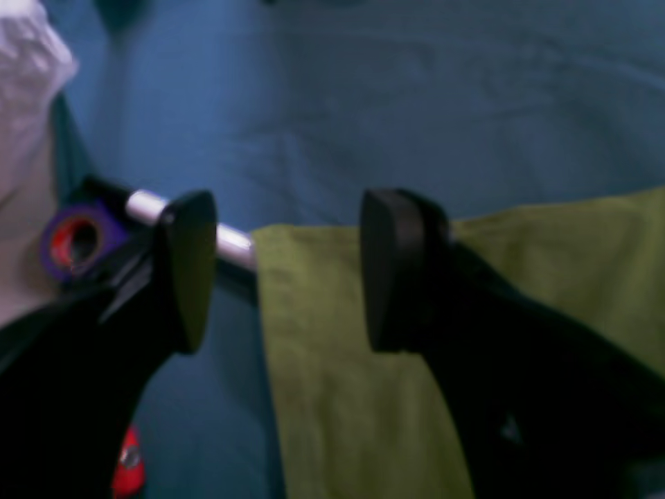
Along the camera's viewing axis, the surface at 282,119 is 25 centimetres out.
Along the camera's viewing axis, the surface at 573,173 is 22 centimetres out.
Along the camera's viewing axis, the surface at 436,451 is 19 centimetres out.
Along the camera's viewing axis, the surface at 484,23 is 25 centimetres out.
